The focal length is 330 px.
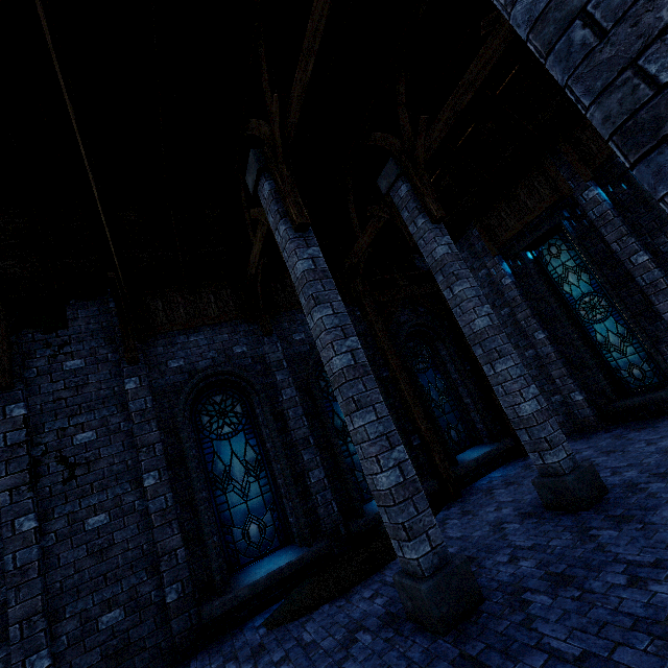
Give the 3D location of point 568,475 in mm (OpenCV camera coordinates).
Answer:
(3680, 2221, 5246)

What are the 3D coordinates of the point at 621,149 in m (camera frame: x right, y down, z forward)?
(1.45, -0.93, 1.68)

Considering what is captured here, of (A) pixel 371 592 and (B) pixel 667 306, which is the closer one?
(A) pixel 371 592

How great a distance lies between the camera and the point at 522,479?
7.64 meters

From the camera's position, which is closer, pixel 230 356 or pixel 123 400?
pixel 123 400

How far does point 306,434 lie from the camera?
775cm

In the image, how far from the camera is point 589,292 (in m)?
9.11

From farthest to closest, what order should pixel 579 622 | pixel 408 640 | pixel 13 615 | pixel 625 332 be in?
pixel 625 332, pixel 13 615, pixel 408 640, pixel 579 622

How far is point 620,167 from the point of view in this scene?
7.73m

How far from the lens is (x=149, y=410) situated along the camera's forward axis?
6801mm

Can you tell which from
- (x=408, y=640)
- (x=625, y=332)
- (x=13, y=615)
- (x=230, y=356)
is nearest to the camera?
(x=408, y=640)

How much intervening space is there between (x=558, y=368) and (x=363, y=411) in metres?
8.05

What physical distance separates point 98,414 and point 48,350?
1680 mm

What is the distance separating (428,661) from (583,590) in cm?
176

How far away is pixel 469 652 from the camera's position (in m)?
3.26

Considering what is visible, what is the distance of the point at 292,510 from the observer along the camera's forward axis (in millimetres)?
6980

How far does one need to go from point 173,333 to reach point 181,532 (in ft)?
13.4

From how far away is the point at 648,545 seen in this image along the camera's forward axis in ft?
12.3

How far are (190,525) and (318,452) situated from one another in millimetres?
2898

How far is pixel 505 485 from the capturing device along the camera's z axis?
25.2 ft

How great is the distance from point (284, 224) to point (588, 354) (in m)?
8.92

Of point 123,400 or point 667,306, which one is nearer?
point 123,400

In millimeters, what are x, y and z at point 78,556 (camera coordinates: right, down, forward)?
(-4262, 3722, 5578)
